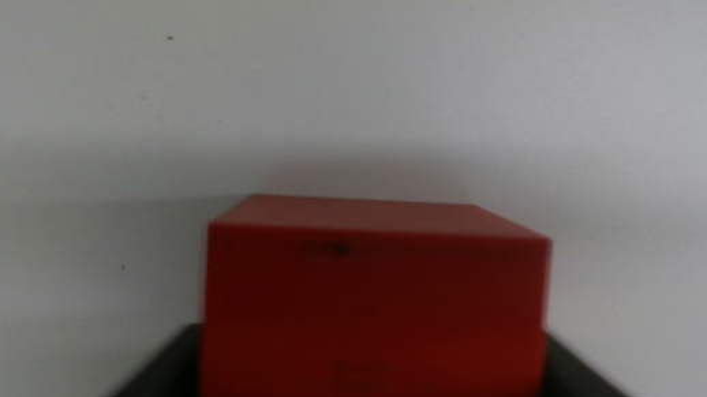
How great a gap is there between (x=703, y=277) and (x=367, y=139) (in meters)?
0.09

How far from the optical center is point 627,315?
14.7 centimetres

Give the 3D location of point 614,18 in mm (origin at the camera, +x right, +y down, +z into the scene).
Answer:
(59, -40, 142)

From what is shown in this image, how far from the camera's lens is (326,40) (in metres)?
0.14

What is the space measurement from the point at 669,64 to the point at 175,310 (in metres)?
0.12

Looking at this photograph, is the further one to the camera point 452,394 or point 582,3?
point 582,3

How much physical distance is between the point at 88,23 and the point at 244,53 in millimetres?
34

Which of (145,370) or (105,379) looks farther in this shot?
(105,379)

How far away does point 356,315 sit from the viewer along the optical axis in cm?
9.5

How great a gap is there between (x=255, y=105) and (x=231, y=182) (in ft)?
0.06

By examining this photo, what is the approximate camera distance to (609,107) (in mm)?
143

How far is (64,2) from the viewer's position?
5.22 inches

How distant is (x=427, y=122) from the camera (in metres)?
0.14

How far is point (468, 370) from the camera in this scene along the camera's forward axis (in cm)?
9.7

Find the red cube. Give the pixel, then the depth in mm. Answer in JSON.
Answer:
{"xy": [371, 324], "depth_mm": 95}

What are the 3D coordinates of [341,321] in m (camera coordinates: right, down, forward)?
(-0.002, 0.019, 0.095)

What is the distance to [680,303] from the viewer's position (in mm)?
148
